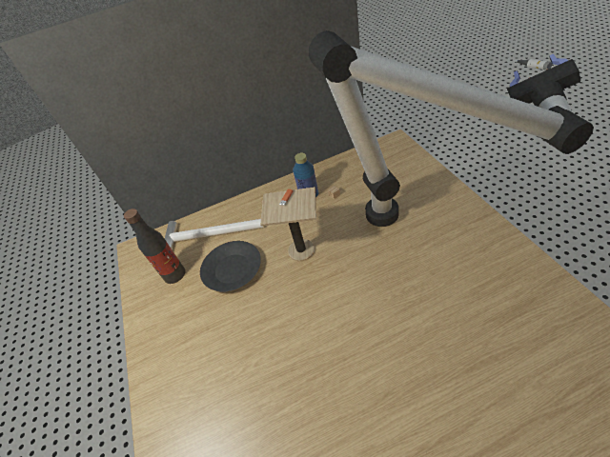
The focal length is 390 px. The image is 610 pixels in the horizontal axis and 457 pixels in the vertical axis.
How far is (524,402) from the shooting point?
0.68 meters

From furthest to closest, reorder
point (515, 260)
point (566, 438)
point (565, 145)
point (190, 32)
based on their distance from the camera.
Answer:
point (190, 32), point (515, 260), point (565, 145), point (566, 438)

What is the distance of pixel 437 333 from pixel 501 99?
0.46 m

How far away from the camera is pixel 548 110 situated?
71.8 cm

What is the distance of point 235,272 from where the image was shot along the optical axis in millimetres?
978

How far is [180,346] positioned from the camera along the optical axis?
2.854ft

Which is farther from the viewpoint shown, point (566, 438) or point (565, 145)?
point (565, 145)

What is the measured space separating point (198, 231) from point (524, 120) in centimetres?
81.1

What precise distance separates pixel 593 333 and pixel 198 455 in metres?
0.77

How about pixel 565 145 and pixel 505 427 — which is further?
pixel 565 145

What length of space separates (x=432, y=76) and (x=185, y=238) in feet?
2.44

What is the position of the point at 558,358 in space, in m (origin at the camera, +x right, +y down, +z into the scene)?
(0.468, 0.241, 0.716)

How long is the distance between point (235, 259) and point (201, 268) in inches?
3.49

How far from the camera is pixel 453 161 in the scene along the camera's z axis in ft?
7.59

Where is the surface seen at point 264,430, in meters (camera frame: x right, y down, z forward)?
(-0.075, 0.377, 0.721)

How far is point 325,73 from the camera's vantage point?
0.66 m

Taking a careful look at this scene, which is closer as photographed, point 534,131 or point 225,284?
point 534,131

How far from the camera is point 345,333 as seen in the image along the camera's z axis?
822 mm

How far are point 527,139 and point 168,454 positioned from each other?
8.057ft

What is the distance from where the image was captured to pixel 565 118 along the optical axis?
0.71m

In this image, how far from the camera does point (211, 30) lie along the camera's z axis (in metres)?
1.11

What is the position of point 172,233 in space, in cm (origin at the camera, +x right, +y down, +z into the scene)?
(-36.9, 1.5, 108.2)

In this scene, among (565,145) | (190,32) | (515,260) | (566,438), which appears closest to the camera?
(566,438)
